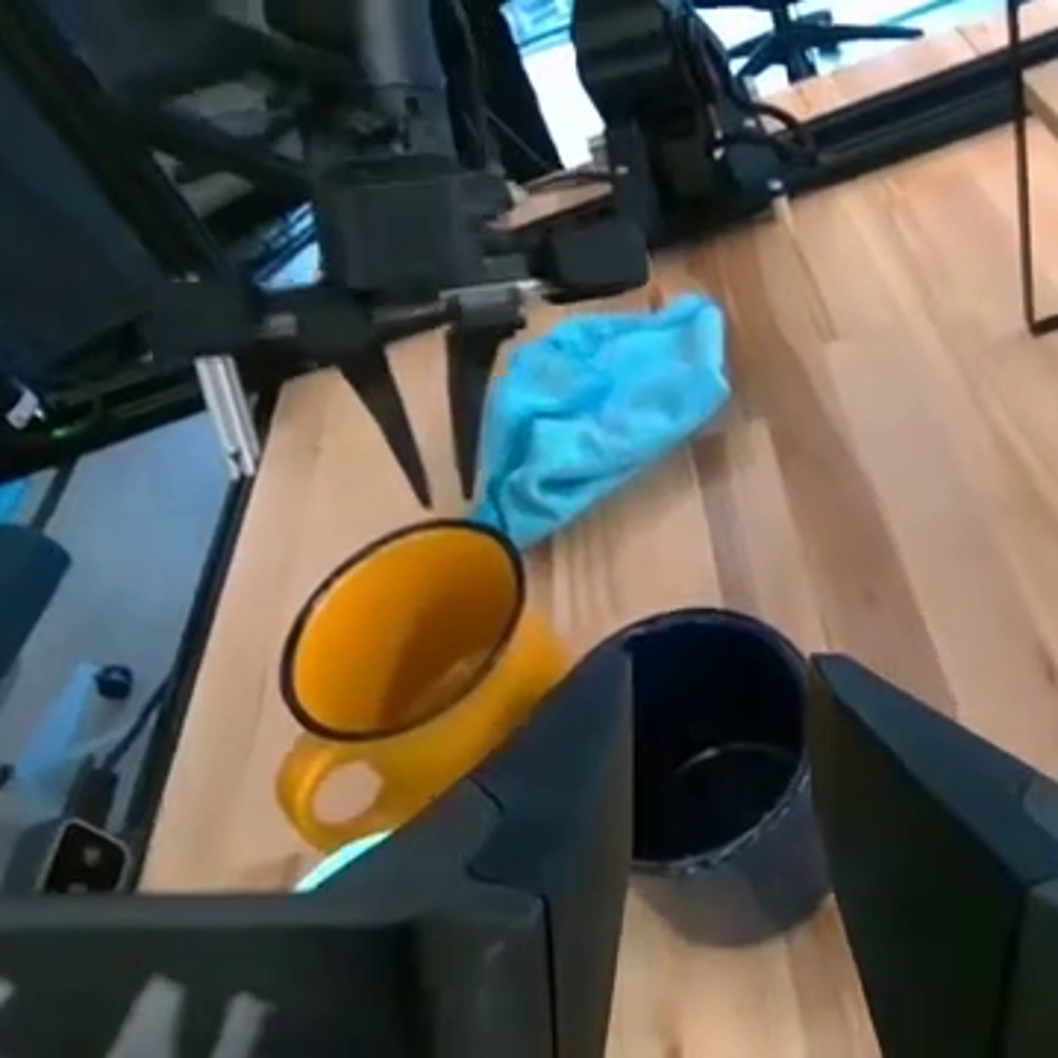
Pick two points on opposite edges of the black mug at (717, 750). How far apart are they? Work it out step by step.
Real size ≈ 12.3 cm
Endpoints: (698, 608), (743, 943)
Size in pixels = √((743 − 698)² + (943 − 608)²) = 338 px
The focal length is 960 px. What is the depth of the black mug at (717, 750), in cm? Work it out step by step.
Depth = focal length × real size ÷ size in pixels = 960 × 12.3 ÷ 338 = 34.9 cm
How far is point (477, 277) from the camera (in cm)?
35.3
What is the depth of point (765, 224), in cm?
68.8
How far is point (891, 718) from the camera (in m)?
0.086
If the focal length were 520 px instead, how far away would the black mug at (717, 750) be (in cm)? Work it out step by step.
Depth = focal length × real size ÷ size in pixels = 520 × 12.3 ÷ 338 = 18.9 cm
